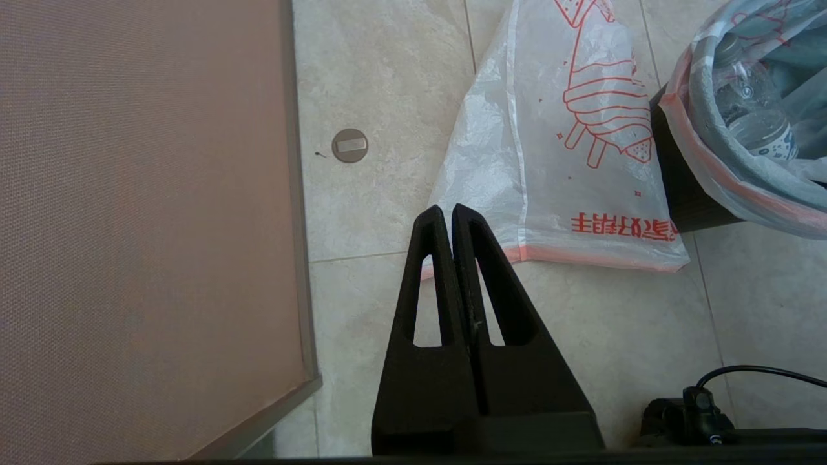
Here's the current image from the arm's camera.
Compared to 9.7 cm, is the round metal disc wider? Yes or no? Answer: No.
Not the pixel distance, the real one: how far is the trash bag at column 550, row 166 from the round metal disc at column 349, row 141 (centimetres)? Roughly is fine. Just the number. Answer: 32
depth from camera for the round metal disc
(Unit: centimetres) Roughly is fine. Just the number. Answer: 70
